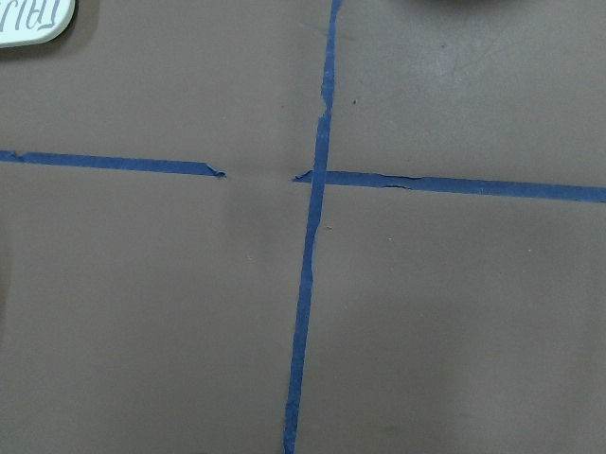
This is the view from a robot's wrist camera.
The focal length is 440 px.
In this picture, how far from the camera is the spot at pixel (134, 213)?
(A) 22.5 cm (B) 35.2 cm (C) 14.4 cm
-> B
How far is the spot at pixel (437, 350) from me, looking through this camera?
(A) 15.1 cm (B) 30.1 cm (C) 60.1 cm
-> B
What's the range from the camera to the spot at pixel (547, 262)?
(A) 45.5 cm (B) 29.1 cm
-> B
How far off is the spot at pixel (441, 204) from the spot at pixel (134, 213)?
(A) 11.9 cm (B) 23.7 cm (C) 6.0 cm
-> B
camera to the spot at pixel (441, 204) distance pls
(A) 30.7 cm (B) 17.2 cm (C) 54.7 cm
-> A
